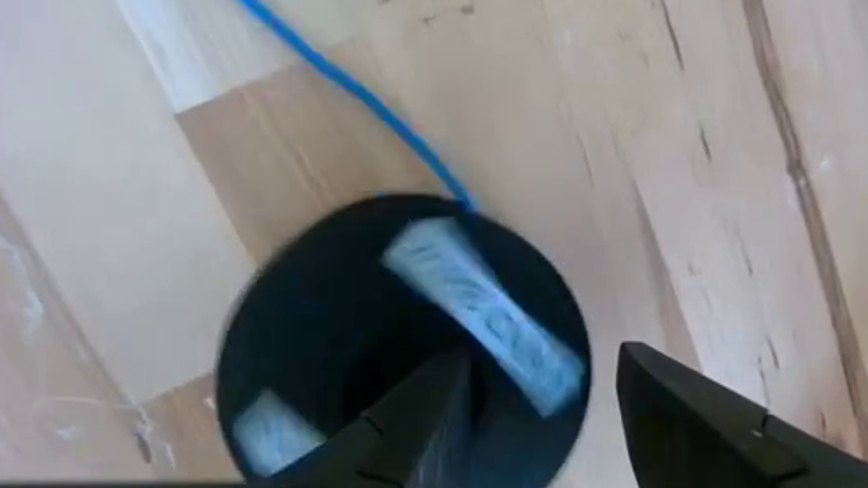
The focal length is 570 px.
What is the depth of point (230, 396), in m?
0.108
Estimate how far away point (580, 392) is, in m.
0.115
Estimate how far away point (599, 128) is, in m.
0.120
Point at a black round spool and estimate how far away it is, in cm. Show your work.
Location: (333, 331)
Edges: (239, 308), (585, 407)
Size in the image = √((585 − 239)² + (407 − 308)²) = 360 px
Physical size ≈ 7.2 cm
Distance = focal length × physical size / size in the image = 570 × 7.2 / 360 = 11.4 cm
